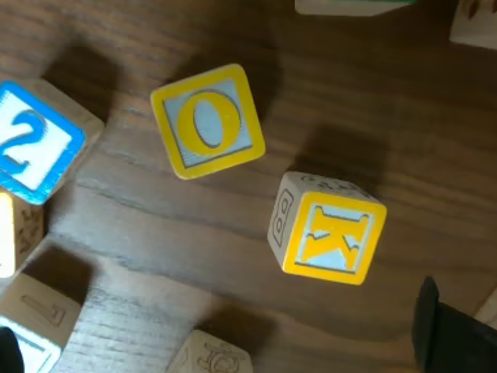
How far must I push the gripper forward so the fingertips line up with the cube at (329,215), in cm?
5.7 cm
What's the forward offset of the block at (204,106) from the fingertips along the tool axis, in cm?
5.9 cm
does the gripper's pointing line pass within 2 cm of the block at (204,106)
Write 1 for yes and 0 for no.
0
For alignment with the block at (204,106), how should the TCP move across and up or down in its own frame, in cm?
0.1 cm to the left, 4.2 cm up
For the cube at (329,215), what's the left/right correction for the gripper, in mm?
41 mm to the right
